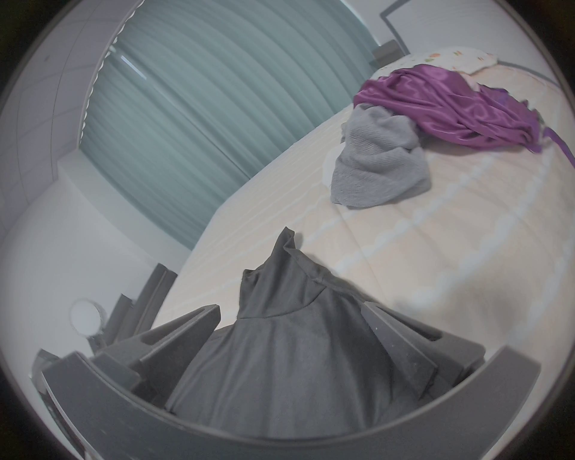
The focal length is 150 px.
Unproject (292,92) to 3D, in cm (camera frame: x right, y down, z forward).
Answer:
(4.2, -112.9, 101.8)

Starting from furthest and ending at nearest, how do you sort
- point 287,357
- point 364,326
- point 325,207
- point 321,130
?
point 321,130, point 325,207, point 287,357, point 364,326

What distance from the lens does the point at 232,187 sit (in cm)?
161.2

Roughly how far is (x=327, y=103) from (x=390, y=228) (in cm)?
141.1

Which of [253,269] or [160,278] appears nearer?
[253,269]

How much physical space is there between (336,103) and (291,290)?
4.916 feet

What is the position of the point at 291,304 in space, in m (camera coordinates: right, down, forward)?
(0.005, 0.092, 0.180)

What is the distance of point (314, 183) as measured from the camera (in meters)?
0.352

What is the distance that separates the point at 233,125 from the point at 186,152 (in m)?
0.612

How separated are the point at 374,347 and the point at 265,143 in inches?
59.66

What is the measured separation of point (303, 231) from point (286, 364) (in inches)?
7.78

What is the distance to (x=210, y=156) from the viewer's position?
4.581ft

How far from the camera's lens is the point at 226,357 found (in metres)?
0.179

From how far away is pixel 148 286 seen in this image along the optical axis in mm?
1477

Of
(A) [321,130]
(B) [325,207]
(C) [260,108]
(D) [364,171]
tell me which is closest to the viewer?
(D) [364,171]

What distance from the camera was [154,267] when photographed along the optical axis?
174.1 cm

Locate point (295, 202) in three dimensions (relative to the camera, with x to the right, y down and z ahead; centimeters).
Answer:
(1.8, -6.2, 35.7)

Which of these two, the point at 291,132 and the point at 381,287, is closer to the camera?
the point at 381,287

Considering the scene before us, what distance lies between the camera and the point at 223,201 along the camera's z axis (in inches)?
68.34

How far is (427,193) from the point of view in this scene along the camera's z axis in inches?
6.00

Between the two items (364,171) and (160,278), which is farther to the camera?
(160,278)

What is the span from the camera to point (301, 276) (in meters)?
0.193

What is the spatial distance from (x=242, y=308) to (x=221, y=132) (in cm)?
154.5
